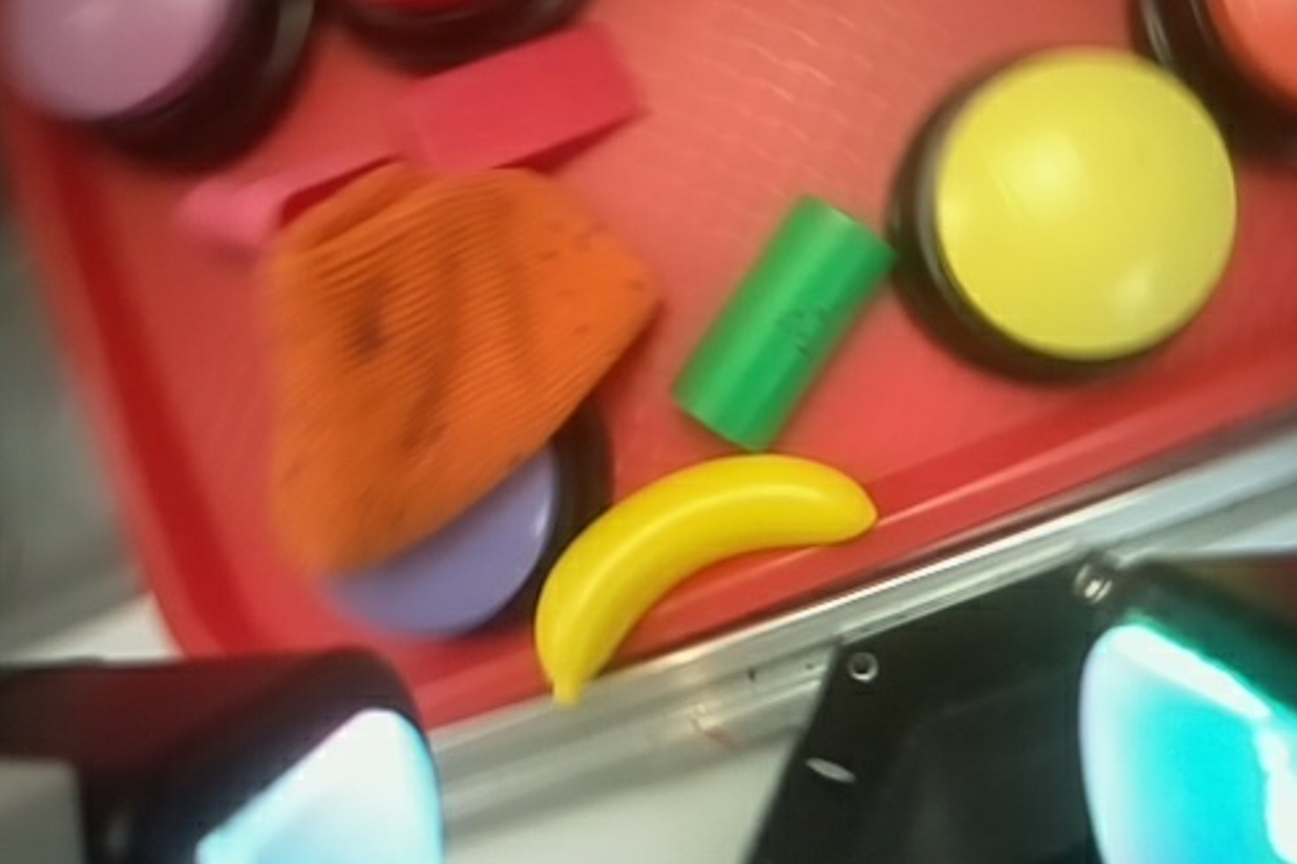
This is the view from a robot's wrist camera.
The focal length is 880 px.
Considering only width, is the yellow button @ 1084,180 narrow enough to pass between fingers opened to 0.04 metres?
[A] Yes
[B] No
Answer: B
Left or right: in which direction does the yellow button @ 1084,180 need to move to be horizontally centred, with the camera kept still?
[A] left
[B] right
Answer: A
